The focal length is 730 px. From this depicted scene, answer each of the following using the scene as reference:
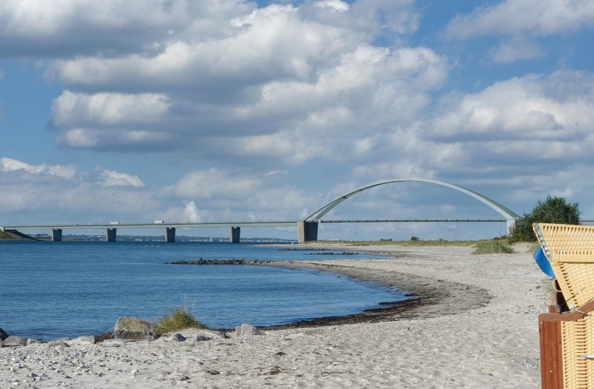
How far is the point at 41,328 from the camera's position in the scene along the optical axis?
23.2m

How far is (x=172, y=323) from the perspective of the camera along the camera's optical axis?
1797 cm

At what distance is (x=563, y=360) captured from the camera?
705 cm

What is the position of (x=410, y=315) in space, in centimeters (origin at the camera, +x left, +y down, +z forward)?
(-355, 378, 2274)

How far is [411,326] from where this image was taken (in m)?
16.9

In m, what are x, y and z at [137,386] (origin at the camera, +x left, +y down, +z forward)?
(2.19, 2.64, 10.07)

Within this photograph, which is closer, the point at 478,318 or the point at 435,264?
the point at 478,318

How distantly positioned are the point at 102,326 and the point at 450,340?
42.6 ft

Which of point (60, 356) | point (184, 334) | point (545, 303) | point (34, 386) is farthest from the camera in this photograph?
point (545, 303)

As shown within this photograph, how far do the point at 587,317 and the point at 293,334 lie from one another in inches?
363

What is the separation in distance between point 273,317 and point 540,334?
18.3 m

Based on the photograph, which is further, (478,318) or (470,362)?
(478,318)

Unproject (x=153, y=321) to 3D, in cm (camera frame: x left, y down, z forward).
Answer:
(408, 361, 2083)

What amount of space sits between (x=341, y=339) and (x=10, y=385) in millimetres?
6608

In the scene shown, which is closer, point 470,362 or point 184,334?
point 470,362

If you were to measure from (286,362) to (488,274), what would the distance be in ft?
102

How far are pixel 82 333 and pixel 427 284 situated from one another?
2079cm

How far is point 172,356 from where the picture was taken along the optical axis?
1282 centimetres

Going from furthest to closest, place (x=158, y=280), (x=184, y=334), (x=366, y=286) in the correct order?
(x=158, y=280)
(x=366, y=286)
(x=184, y=334)

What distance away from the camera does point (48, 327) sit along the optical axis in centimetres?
2342

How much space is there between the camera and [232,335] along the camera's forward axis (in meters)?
16.3

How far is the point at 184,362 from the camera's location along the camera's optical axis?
12.0 m

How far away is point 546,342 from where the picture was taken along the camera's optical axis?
23.1 feet
